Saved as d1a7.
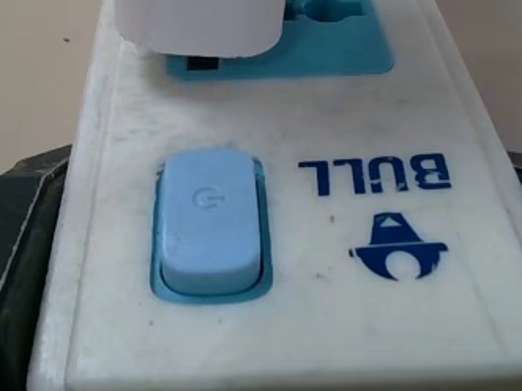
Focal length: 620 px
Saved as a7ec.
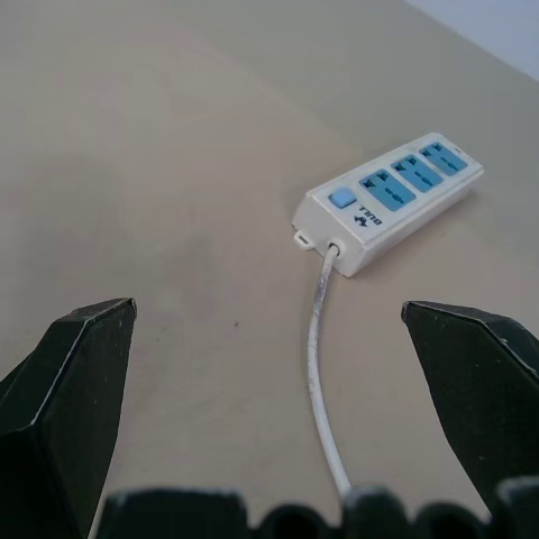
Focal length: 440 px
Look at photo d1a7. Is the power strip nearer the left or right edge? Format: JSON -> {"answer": "right"}
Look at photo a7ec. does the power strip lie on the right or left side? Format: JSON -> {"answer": "right"}
